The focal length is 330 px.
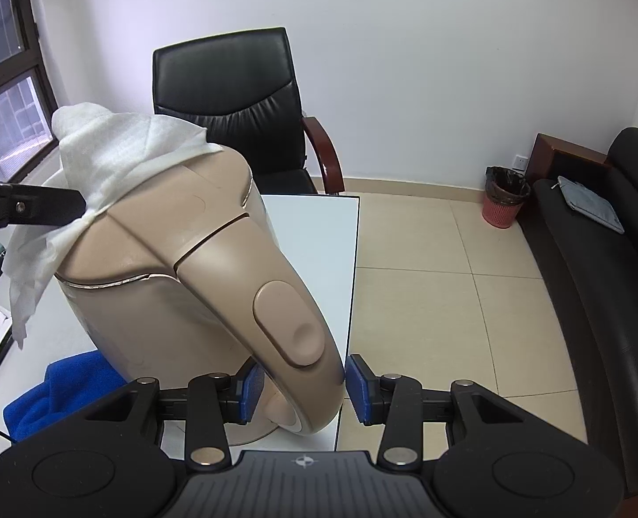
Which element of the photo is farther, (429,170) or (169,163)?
(429,170)

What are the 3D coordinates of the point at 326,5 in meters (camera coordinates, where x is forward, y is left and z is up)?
(1.142, -0.049, 1.128)

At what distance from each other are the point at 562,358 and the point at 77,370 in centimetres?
154.7

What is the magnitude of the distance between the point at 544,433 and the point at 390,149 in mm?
1749

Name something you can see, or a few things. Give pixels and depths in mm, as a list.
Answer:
- white table (312,255): 444 mm
- black office chair (228,100): 993 mm
- blue cloth (60,392): 266 mm

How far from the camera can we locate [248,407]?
90 millimetres

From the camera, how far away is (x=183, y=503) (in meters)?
0.041

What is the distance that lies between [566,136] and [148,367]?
206.9 centimetres

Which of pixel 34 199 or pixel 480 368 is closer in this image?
pixel 34 199

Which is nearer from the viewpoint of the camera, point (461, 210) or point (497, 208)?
point (497, 208)

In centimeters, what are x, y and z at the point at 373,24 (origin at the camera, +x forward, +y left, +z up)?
(118.7, -25.6, 105.8)

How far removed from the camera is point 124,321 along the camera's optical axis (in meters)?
0.136

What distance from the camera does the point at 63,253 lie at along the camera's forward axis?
0.404 feet

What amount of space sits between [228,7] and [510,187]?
1.705 m

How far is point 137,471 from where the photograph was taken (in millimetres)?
45

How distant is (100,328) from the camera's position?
0.465 feet

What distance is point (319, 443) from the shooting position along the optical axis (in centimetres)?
26.7

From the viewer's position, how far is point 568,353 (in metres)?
1.067
